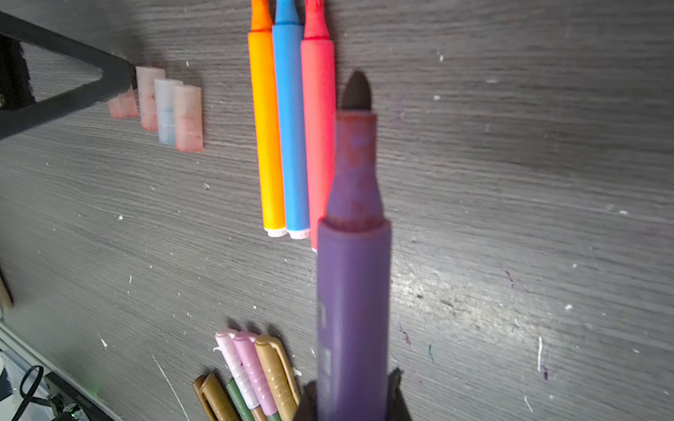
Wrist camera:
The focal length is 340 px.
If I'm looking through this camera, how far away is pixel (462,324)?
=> 6.3 inches
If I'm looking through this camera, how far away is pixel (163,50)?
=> 8.5 inches
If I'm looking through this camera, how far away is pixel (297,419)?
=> 3.2 inches
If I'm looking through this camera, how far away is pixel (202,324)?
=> 11.0 inches
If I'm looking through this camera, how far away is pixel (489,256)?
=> 5.7 inches
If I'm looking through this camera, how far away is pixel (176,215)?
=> 10.0 inches
